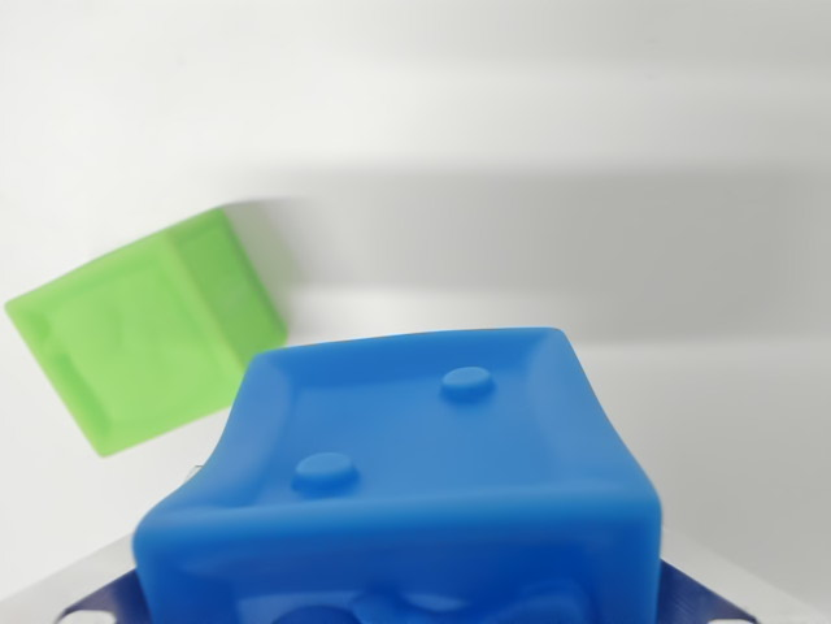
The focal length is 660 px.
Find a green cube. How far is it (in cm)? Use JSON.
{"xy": [146, 337], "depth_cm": 19.6}
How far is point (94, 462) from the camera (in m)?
0.264
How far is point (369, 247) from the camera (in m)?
0.238
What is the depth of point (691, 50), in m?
0.219
